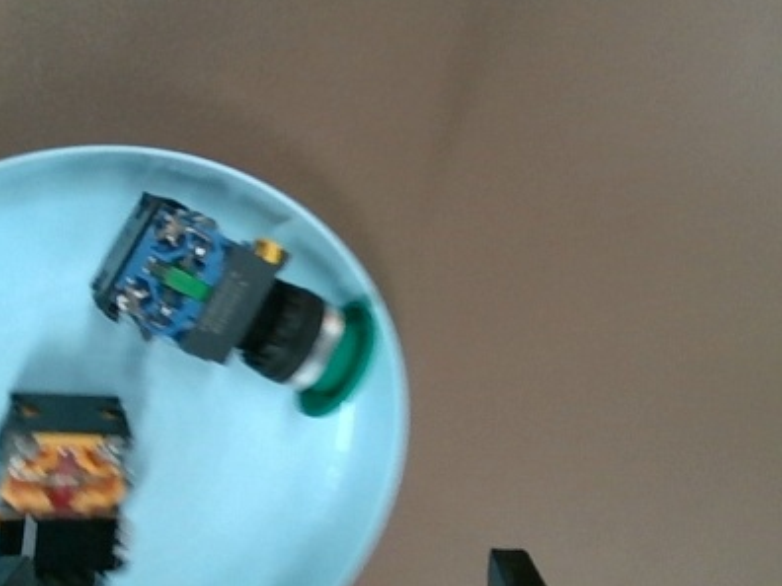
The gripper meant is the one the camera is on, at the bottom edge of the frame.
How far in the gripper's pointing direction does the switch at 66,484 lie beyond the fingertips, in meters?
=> 0.041 meters more.
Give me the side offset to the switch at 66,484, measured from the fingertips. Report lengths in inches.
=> 2.2 inches left, roughly.
